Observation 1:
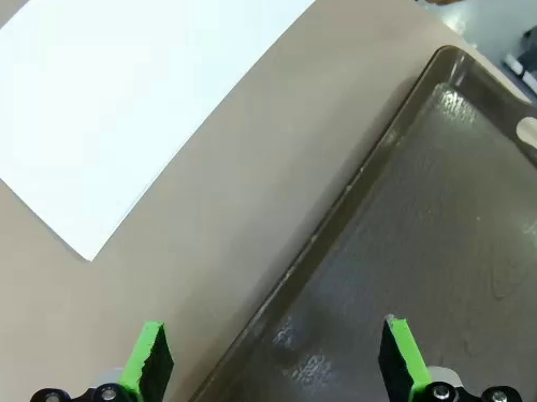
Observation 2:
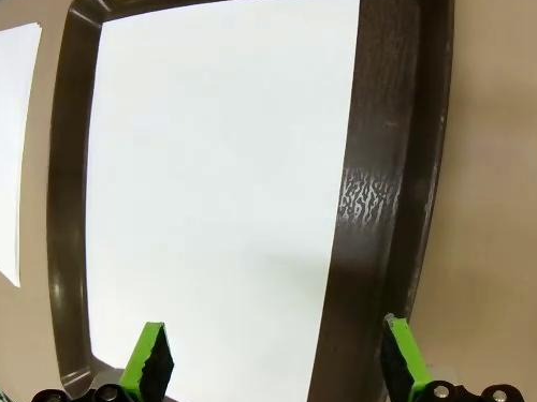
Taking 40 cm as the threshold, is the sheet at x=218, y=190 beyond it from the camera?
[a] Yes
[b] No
[b] No

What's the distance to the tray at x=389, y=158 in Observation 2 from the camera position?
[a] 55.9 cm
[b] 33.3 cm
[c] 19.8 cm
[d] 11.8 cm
[c] 19.8 cm

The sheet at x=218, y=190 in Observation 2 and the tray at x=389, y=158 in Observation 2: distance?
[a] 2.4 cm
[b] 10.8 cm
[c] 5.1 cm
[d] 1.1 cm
[b] 10.8 cm

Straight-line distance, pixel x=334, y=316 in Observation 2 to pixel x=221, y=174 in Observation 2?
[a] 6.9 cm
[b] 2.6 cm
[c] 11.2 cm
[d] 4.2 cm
[c] 11.2 cm

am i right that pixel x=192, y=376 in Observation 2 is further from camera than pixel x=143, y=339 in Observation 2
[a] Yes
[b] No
[a] Yes

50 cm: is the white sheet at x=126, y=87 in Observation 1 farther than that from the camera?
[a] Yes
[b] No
[b] No

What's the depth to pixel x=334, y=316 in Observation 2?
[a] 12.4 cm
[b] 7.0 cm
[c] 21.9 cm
[c] 21.9 cm

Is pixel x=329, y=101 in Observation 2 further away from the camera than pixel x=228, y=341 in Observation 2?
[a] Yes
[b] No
[b] No

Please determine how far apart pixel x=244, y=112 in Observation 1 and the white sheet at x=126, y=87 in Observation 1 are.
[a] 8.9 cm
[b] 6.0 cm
[a] 8.9 cm

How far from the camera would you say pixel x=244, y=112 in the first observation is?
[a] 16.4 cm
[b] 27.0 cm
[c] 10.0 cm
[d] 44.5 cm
[b] 27.0 cm

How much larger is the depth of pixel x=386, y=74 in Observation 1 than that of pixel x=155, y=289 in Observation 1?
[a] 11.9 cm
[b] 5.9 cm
[b] 5.9 cm

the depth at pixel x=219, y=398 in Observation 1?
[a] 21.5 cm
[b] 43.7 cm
[a] 21.5 cm

